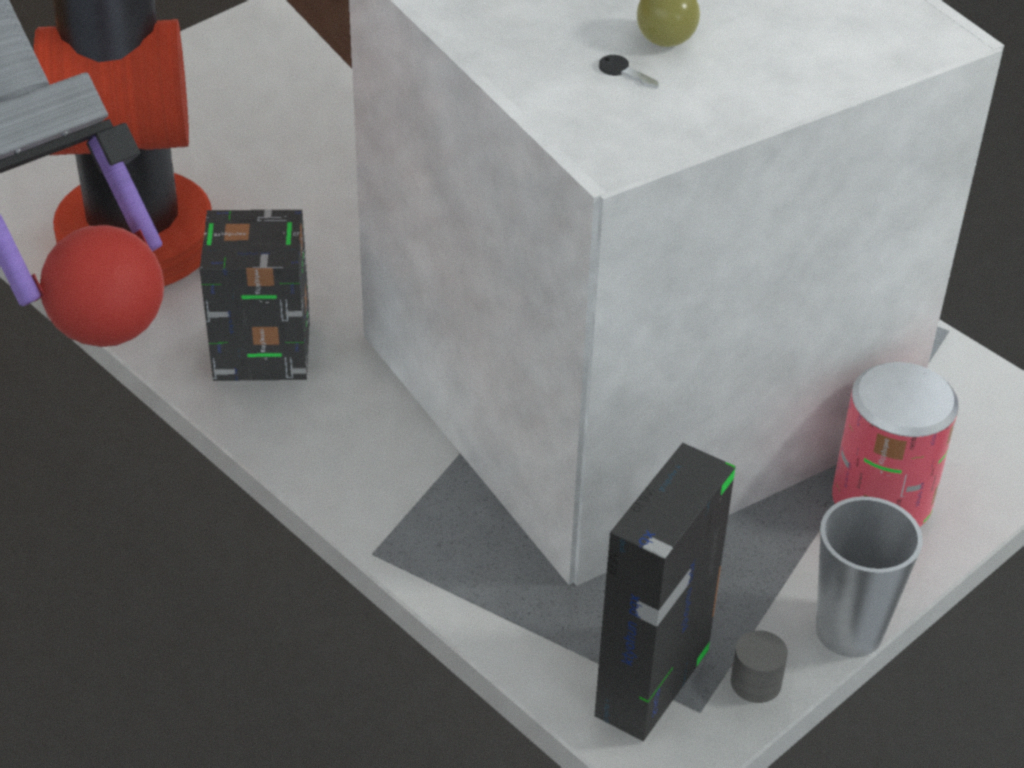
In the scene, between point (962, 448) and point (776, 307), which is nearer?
point (776, 307)

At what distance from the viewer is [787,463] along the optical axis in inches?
54.54

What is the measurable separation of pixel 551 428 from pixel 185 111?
44.0cm

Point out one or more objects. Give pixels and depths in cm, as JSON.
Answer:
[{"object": "cup", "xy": [859, 590], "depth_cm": 123.5}, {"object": "cylinder", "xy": [759, 666], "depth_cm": 124.3}]

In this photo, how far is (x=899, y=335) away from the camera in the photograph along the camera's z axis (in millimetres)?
1361

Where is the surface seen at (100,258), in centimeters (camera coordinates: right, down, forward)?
(-25.6, -7.8, 117.8)

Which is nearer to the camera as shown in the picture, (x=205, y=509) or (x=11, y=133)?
(x=11, y=133)

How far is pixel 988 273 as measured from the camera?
2961mm

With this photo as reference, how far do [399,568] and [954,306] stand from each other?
175.2 centimetres

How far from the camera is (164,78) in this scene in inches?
56.81

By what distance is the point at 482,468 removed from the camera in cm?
139.7

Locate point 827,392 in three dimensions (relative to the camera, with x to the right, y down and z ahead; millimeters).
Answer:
(226, 6, 1355)

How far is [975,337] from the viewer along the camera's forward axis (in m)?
2.85

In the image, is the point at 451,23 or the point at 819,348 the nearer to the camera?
the point at 451,23

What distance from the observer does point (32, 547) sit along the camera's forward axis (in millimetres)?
2509

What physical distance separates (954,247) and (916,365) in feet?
0.29

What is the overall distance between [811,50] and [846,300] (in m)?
0.18

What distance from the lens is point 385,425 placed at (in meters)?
1.45
